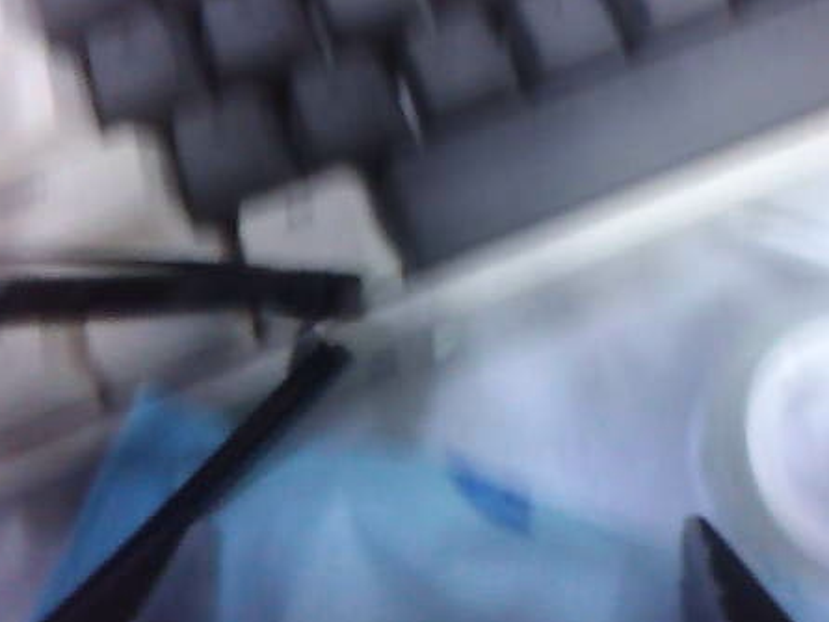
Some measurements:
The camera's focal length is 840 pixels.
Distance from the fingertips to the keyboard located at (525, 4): 8.0cm.
